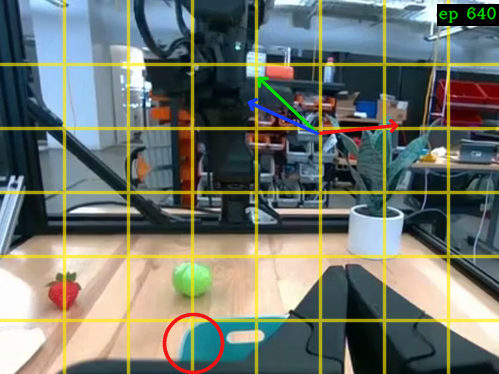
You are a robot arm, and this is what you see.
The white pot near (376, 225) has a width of 9.5 centimetres.
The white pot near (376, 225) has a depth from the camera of 64.8 centimetres.
